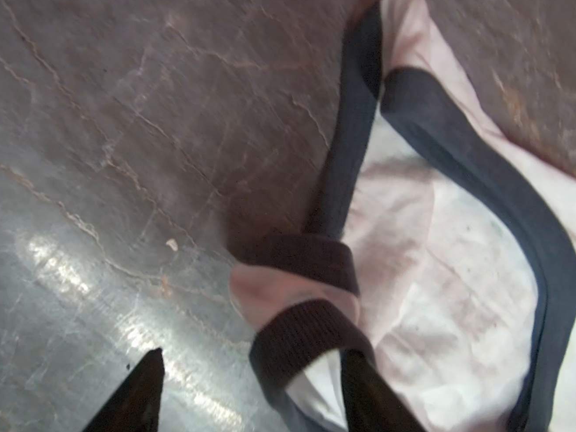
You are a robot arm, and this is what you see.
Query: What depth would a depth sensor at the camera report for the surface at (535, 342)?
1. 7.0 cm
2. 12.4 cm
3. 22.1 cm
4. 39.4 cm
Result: 3. 22.1 cm
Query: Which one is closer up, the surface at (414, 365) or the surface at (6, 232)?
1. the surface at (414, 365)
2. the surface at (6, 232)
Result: 2. the surface at (6, 232)
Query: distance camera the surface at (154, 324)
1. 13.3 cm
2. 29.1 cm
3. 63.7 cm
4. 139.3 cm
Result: 1. 13.3 cm
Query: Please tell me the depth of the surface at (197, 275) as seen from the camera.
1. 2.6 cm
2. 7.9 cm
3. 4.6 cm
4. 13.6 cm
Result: 4. 13.6 cm
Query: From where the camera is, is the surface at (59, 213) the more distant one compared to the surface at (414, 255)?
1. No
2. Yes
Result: 1. No
